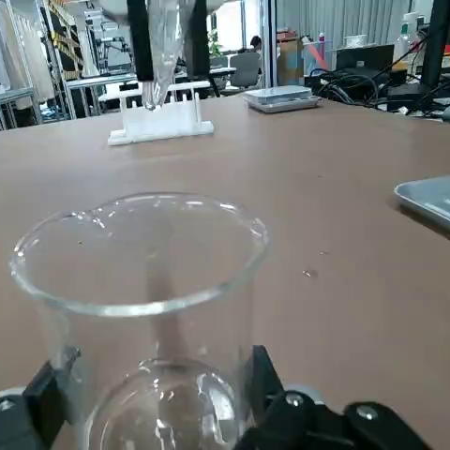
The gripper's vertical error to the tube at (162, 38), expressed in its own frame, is 0.153 meters up.
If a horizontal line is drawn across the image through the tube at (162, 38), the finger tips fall below it.
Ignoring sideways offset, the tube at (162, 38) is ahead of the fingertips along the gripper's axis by 0.064 meters.
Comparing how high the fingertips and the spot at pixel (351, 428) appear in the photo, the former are higher.
